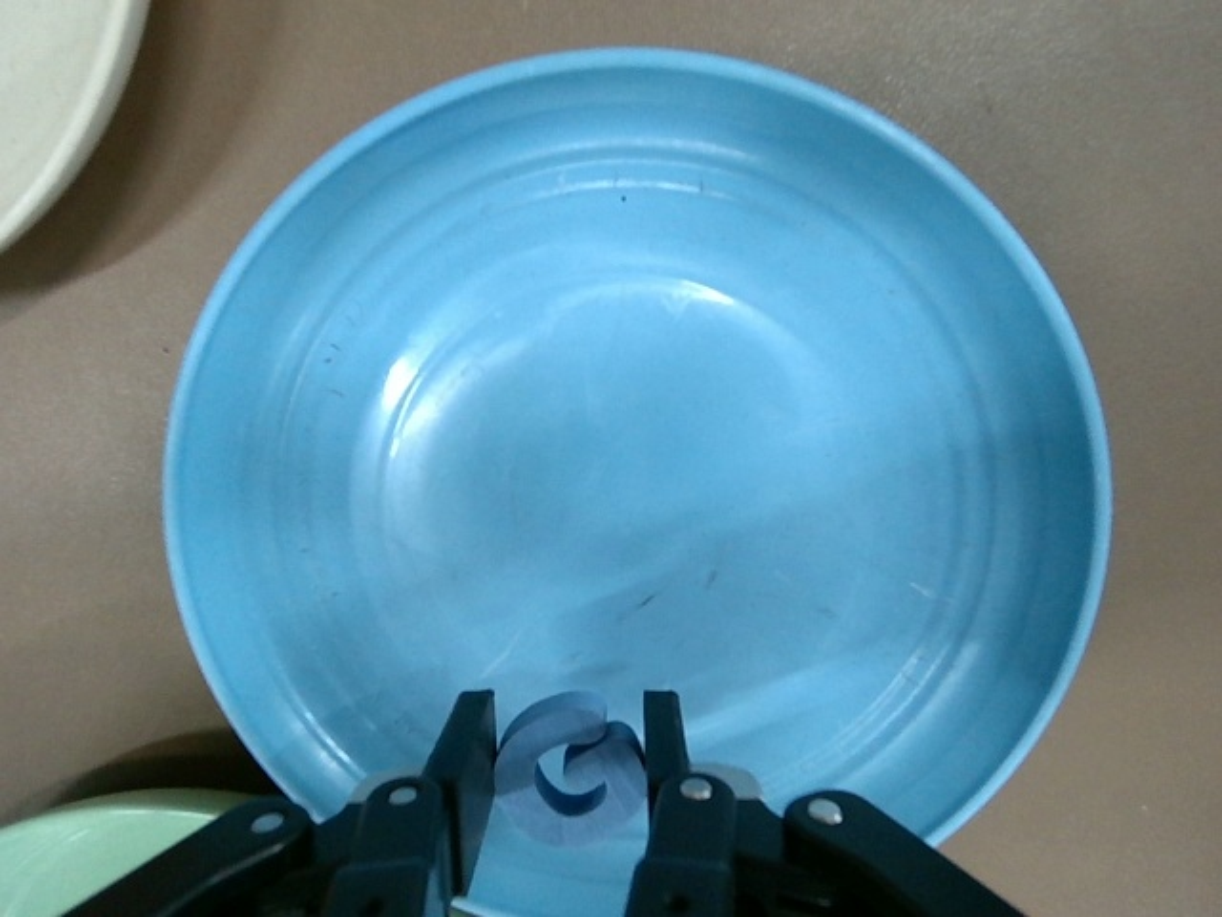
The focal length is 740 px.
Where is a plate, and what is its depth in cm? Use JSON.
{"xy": [631, 383], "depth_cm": 16.8}
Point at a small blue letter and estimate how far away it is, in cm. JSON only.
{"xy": [543, 768], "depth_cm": 15.5}
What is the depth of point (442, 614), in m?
0.184
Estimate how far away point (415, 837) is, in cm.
10.4
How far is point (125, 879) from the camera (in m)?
0.096
